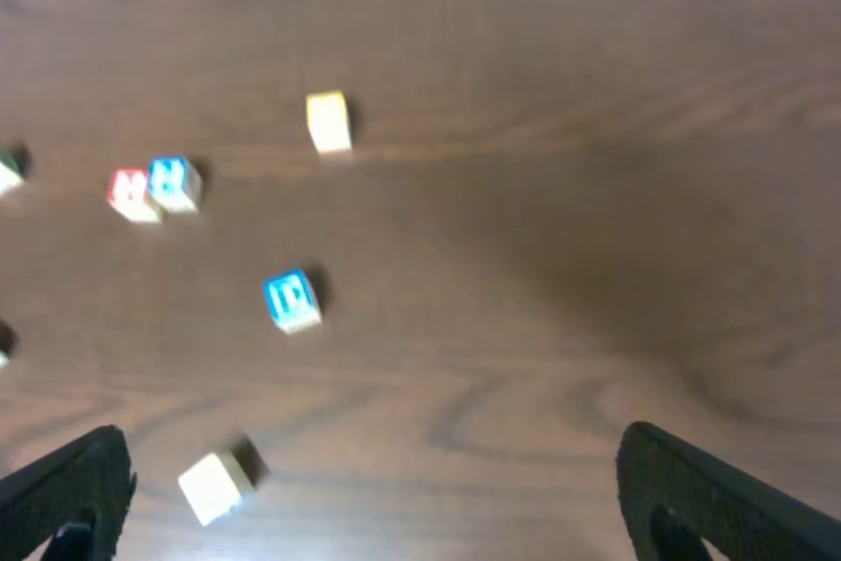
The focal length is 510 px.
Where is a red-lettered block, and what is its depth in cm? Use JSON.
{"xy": [130, 200], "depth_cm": 39.6}
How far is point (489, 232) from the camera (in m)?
0.383
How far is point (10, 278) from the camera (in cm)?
42.2
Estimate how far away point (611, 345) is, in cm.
34.6
